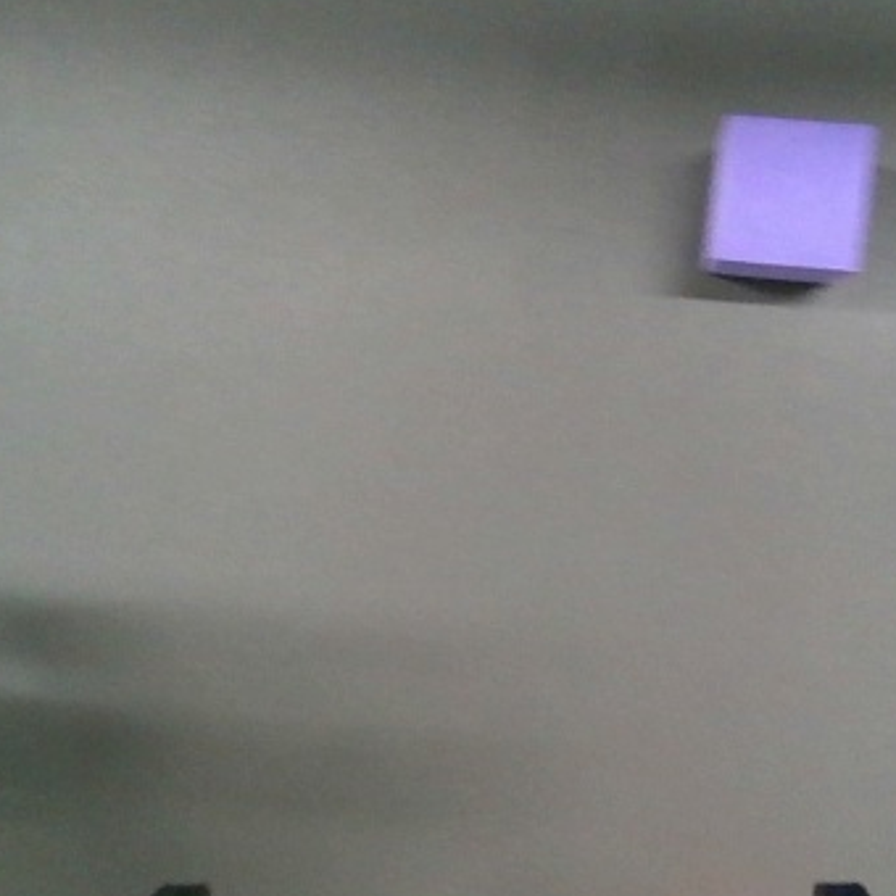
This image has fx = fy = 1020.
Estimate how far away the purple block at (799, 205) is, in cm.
43.7
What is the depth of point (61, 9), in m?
0.498
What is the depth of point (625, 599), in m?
0.526
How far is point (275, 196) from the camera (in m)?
0.506
